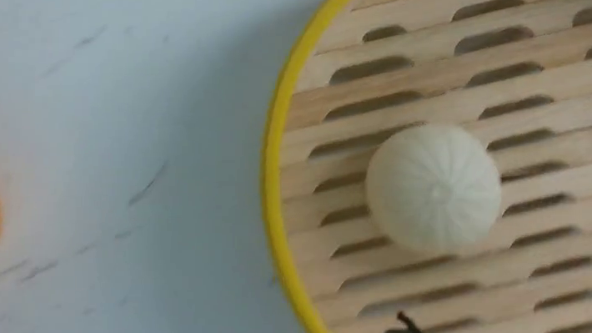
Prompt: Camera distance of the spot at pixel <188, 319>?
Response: 0.331 m

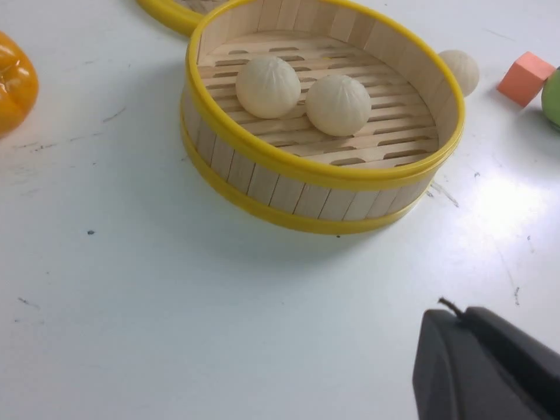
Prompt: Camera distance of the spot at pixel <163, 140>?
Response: 0.417 m

